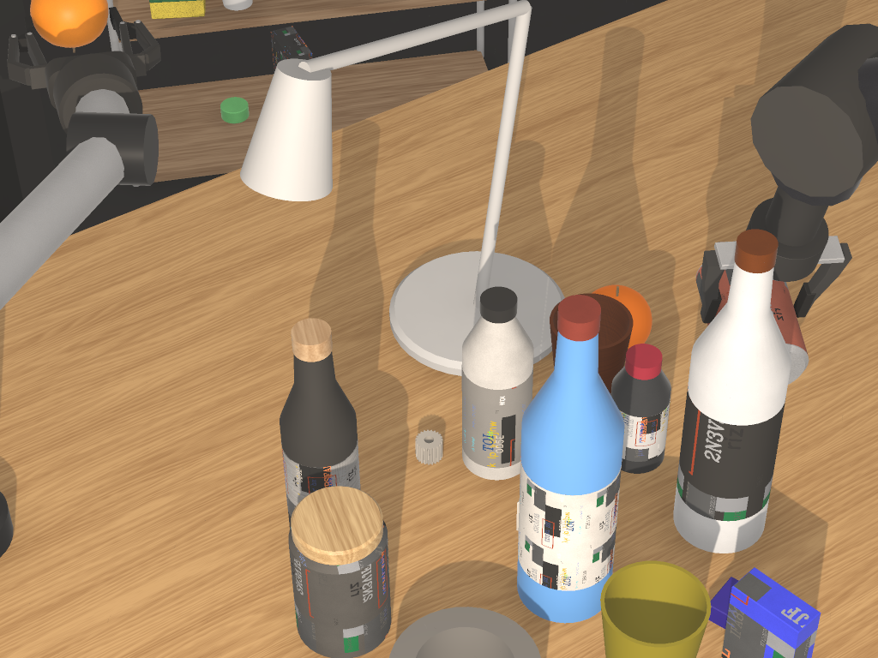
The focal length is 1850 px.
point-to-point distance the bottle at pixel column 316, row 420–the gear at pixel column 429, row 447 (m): 0.19
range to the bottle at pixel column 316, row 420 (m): 1.41
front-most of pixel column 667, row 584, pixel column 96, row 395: pixel column 667, row 584
